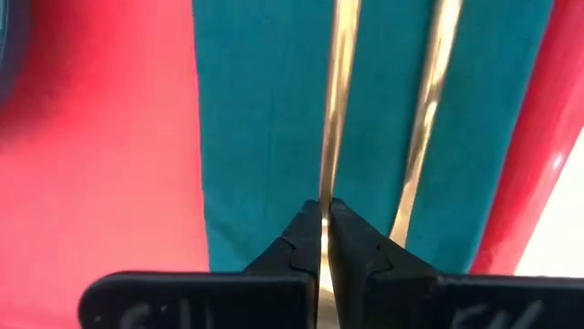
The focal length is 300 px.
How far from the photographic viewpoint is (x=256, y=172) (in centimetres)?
13.6

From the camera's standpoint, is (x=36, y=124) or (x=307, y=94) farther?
(x=36, y=124)

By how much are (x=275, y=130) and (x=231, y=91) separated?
0.03 metres

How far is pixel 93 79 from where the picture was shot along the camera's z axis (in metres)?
0.14

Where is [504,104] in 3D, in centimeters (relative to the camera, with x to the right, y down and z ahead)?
(7.8, -2.3, 10.9)

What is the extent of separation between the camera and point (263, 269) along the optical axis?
0.200 ft

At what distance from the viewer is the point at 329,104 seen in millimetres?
121

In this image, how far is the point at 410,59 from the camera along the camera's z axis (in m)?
0.11

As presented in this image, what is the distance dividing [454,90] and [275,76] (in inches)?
2.74

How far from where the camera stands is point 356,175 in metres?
0.13

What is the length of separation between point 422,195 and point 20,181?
0.679 feet

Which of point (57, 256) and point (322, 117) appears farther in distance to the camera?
point (57, 256)

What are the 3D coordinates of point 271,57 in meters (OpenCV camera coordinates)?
(-0.009, -0.044, 0.118)

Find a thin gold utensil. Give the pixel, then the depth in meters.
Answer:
(337, 100), 0.120 meters

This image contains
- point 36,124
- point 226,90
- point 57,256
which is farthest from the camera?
point 57,256

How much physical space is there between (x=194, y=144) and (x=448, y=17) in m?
0.12

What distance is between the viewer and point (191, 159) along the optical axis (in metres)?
0.14

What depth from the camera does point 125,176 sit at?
0.491ft
